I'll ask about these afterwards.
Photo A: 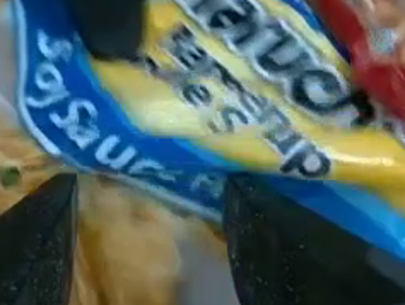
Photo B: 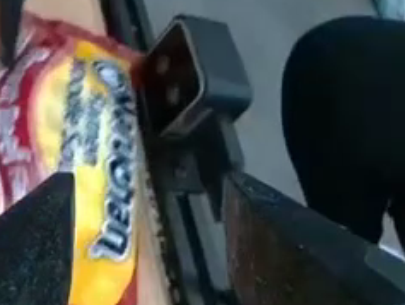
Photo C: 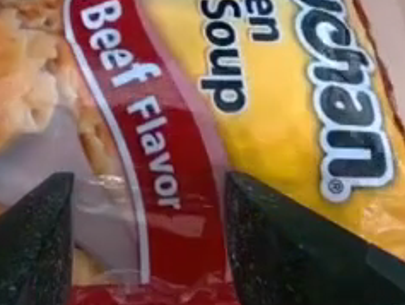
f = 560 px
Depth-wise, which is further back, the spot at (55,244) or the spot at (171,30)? the spot at (171,30)
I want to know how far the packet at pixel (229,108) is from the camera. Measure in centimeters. approximately 12.1 centimeters
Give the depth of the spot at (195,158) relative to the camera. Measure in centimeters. approximately 12.0 centimeters
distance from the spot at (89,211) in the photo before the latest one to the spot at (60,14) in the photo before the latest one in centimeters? approximately 13.9 centimeters
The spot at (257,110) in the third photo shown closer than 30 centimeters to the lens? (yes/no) yes
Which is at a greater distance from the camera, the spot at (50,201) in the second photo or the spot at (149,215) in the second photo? the spot at (149,215) in the second photo
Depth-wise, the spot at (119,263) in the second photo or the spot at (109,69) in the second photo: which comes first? the spot at (119,263) in the second photo
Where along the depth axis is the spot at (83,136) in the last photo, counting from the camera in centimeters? approximately 11.6 centimeters
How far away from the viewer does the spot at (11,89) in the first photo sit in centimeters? approximately 10.9 centimeters
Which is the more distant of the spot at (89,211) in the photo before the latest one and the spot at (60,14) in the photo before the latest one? the spot at (60,14) in the photo before the latest one
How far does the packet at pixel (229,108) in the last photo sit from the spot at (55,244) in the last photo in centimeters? approximately 5.4 centimeters
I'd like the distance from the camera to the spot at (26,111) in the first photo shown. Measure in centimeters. approximately 10.8 centimeters
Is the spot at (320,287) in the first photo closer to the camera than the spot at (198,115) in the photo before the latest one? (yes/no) yes
